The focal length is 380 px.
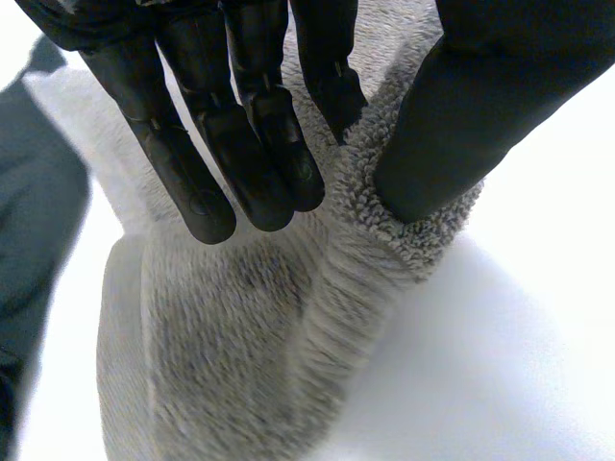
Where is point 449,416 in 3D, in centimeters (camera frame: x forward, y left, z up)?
(17.1, -6.4, -8.3)

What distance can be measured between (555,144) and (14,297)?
319 mm

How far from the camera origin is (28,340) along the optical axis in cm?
21.1

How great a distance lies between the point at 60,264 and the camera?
0.23m

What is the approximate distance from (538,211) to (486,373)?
89 mm

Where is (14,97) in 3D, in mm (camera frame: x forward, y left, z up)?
(337, 264, 123)

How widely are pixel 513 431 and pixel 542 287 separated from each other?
0.07 meters

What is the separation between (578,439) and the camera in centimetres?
15.5

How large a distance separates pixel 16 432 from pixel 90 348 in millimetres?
52

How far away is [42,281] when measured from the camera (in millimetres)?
224

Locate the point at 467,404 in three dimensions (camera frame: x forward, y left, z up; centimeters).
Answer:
(17.1, -7.3, -7.8)

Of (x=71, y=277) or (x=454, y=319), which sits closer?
(x=454, y=319)

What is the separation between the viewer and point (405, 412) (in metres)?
0.17

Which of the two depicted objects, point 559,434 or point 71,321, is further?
point 71,321

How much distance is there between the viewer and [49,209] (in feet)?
0.79

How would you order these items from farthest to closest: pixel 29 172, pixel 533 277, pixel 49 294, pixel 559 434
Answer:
pixel 29 172 > pixel 49 294 > pixel 533 277 > pixel 559 434

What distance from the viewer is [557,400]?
0.16 metres

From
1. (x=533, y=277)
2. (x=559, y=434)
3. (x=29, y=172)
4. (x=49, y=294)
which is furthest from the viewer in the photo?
(x=29, y=172)

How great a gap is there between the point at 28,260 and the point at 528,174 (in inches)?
11.50

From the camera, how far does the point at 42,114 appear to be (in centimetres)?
30.9

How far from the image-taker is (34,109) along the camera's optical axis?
31.7 centimetres

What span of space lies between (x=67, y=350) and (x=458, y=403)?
20.7 centimetres

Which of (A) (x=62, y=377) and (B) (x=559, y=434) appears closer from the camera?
(B) (x=559, y=434)
